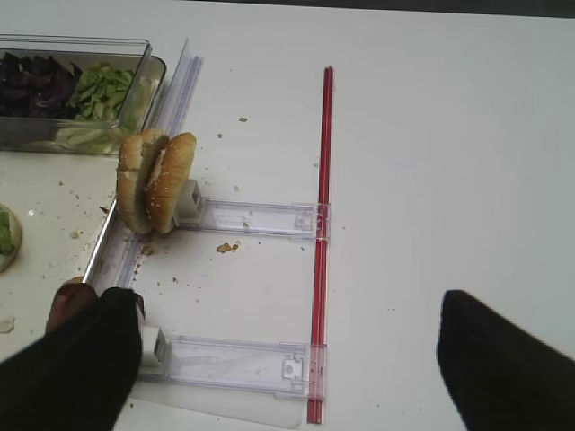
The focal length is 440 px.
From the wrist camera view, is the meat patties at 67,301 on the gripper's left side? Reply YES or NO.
YES
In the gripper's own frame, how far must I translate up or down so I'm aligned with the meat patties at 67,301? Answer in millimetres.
down: 97
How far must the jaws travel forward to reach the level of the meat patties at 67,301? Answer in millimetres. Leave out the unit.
153
